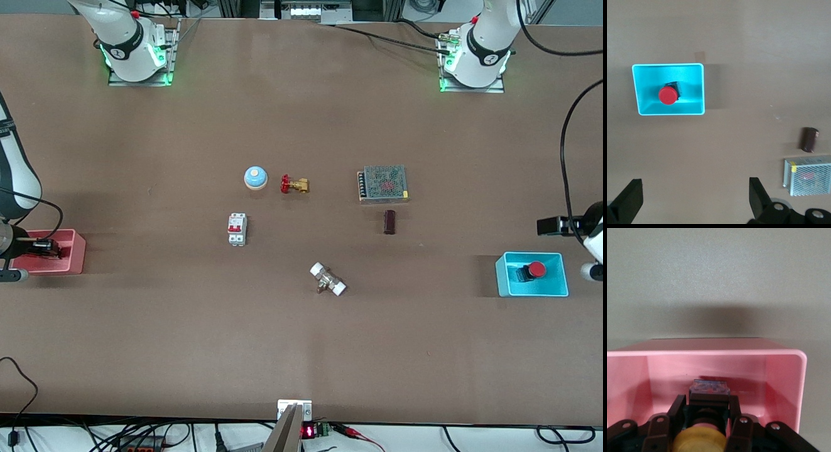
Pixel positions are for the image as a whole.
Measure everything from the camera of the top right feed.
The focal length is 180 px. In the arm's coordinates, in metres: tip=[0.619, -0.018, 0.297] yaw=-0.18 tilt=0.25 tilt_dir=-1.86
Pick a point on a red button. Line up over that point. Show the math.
Red button: pixel (668, 95)
Spot straight below the gripper: (707, 99)
Gap right in the picture ≈ -0.076 m
Gap up in the picture ≈ 0.029 m
Picture right, in the arm's axes = (cos(yaw), sin(yaw)) = (cos(-0.18), sin(-0.18)) = (0.984, -0.179)
Picture up, in the arm's axes = (-sin(yaw), cos(yaw)) = (0.179, 0.984)
Move = gap right × picture right + gap up × picture up = -0.076 × (0.984, -0.179) + 0.029 × (0.179, 0.984) = (-0.070, 0.042) m
Goal = tip + move = (0.619, -0.018) + (-0.070, 0.042) = (0.549, 0.024) m
Length of the move = √((-0.070)² + 0.042²) = 0.082 m
Lined up before the move (within 0.02 m)? 0.082 ≥ 0.02, so no
